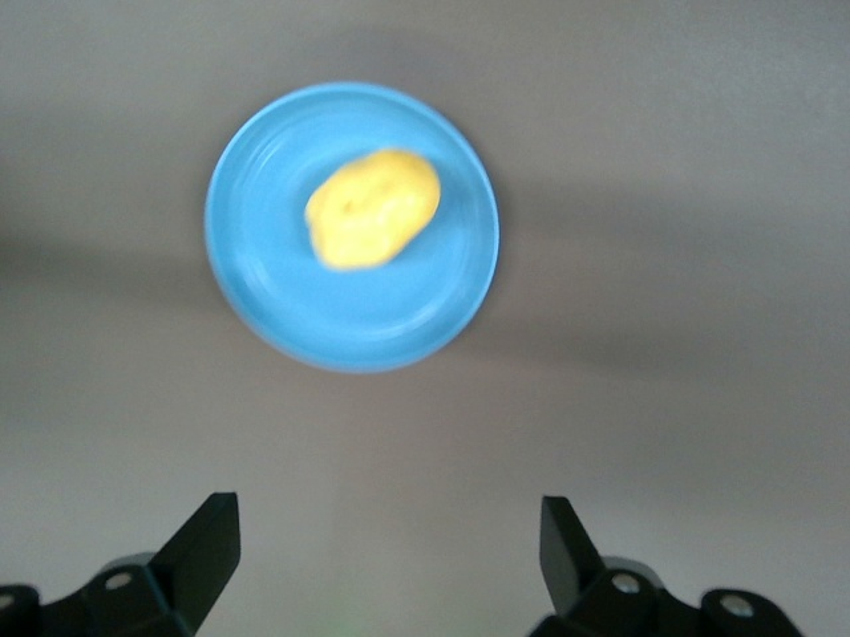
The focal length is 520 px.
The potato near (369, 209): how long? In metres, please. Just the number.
0.090

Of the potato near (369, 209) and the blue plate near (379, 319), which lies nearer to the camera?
potato

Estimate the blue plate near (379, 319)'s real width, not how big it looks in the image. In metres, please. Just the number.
0.197

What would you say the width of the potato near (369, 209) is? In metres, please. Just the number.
0.062

